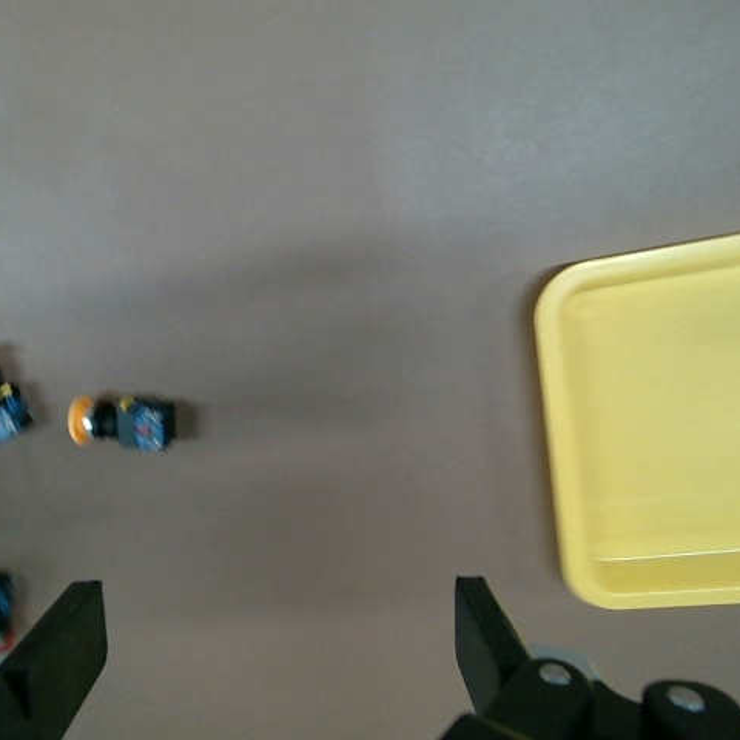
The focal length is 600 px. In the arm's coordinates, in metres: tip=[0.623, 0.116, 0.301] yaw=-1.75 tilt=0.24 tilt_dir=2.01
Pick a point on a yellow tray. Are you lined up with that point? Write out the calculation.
Yellow tray: at (674, 347)
Spot straight below the gripper: (381, 349)
Offset right in the image ≈ 0.206 m
Offset up in the image ≈ 0.008 m
Image right, in the arm's axes = (cos(yaw), sin(yaw)) = (cos(-1.75), sin(-1.75)) = (-0.178, -0.984)
Image up, in the arm's axes = (-sin(yaw), cos(yaw)) = (0.984, -0.178)
Move = offset right * image right + offset up * image up = 0.206 * (-0.178, -0.984) + 0.008 * (0.984, -0.178) = (-0.029, -0.204) m
Goal = tip + move = (0.623, 0.116) + (-0.029, -0.204) = (0.594, -0.088) m
Length of the move = sqrt((-0.029)^2 + (-0.204)^2) = 0.206 m
Lined up (within 0.02 m)? 0.206 >= 0.02, so no
